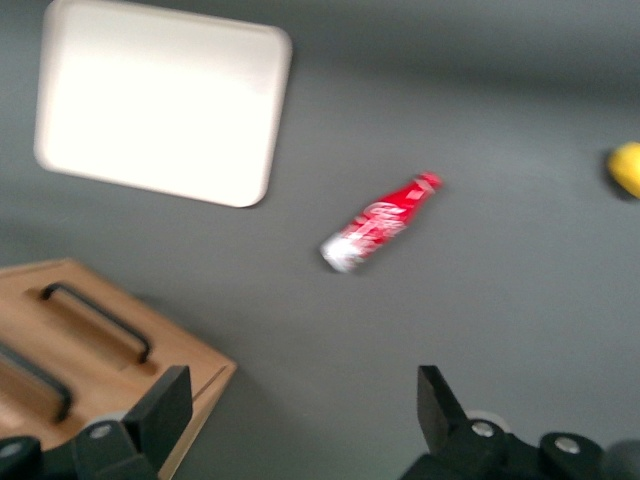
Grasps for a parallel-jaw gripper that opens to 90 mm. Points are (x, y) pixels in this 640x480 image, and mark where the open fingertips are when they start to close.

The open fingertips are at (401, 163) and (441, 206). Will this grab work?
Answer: No

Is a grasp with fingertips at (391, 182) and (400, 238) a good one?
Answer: Yes

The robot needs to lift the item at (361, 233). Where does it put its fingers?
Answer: [[368, 199], [399, 236]]

